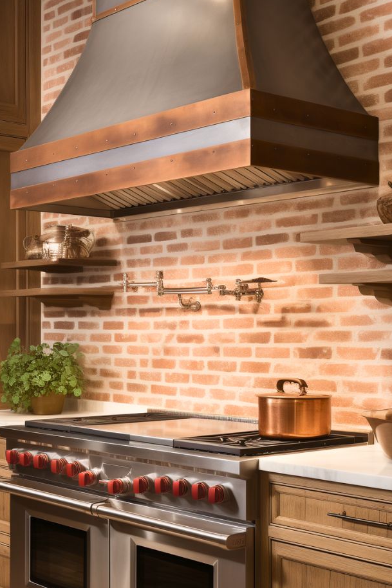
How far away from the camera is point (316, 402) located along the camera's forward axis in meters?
2.98

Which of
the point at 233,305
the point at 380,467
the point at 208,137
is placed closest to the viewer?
the point at 380,467

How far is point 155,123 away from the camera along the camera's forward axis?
3.18 metres

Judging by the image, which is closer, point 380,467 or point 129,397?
point 380,467

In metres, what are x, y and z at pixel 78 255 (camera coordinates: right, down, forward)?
(-0.55, -0.18, 4.25)

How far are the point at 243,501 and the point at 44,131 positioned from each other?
1.90m

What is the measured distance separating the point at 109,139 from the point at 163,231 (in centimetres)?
75

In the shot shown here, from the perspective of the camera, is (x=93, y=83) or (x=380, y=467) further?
(x=93, y=83)

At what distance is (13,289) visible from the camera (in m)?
4.65

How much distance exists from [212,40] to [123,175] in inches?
22.4

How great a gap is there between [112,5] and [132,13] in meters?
0.19

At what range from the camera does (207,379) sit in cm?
378

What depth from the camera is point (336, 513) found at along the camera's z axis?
2481 millimetres

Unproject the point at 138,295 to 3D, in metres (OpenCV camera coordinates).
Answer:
(-0.26, 0.01, 4.17)

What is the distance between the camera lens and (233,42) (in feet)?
10.2

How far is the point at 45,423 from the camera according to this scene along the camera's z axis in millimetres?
3556

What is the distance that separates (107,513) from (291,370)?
874 mm

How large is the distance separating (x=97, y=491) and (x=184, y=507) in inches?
18.4

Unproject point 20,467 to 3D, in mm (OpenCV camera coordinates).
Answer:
(-704, 695, 3600)

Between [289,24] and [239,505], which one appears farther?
[289,24]

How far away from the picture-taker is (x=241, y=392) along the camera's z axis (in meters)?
3.63

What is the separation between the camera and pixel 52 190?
369cm

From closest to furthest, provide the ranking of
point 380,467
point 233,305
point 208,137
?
point 380,467
point 208,137
point 233,305
